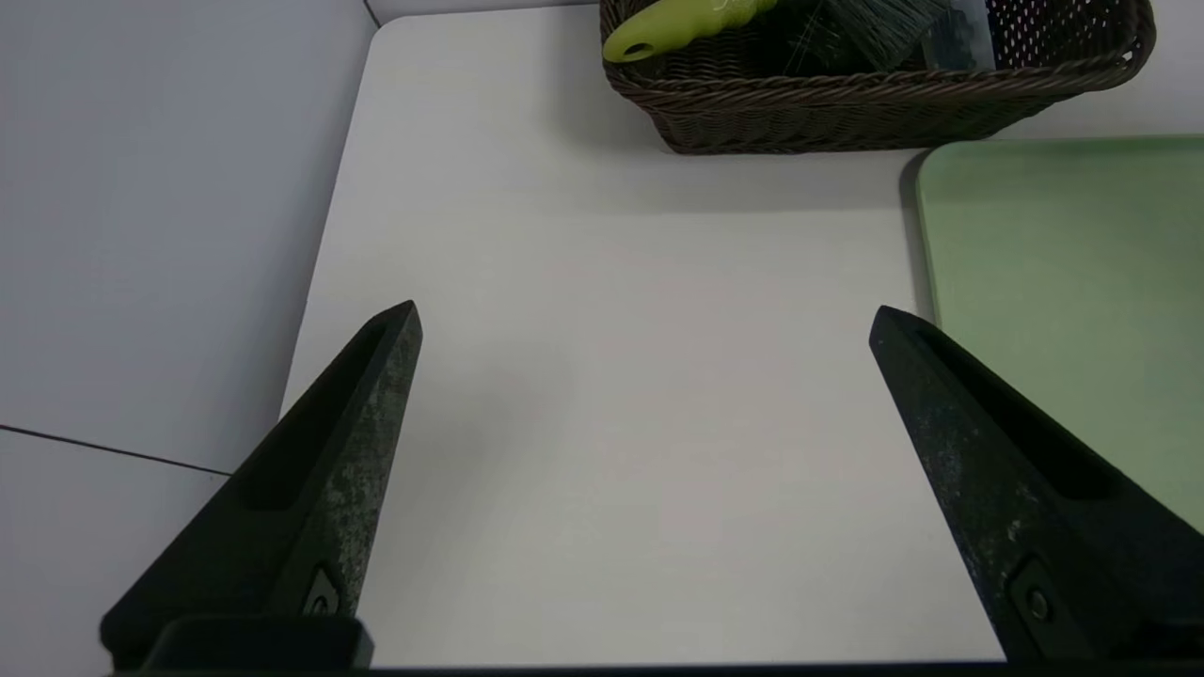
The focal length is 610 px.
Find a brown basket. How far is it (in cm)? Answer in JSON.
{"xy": [1072, 43], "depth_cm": 35.7}
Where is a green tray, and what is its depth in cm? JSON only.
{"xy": [1064, 219], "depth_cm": 38.9}
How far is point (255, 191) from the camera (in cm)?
40.7
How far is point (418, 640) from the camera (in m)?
0.345
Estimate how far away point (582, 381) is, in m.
0.391
